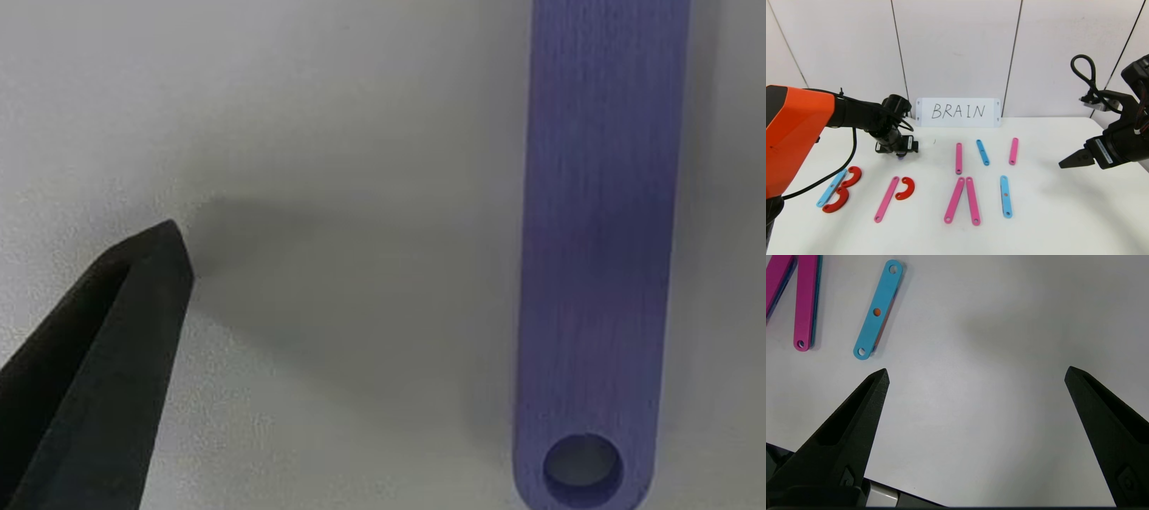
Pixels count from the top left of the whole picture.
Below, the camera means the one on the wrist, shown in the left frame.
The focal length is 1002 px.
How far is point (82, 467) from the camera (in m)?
0.089
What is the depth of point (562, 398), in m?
0.124
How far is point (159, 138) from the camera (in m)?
0.126
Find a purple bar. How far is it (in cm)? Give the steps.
Position in the image: (607, 151)
Edges: (526, 151), (679, 160)
Size in the image = √((679 - 526)² + (160 - 151)²) = 153 px
Physical size ≈ 1.8 cm
Depth = focal length × physical size / size in the image = 1002 × 1.8 / 153 = 11.8 cm
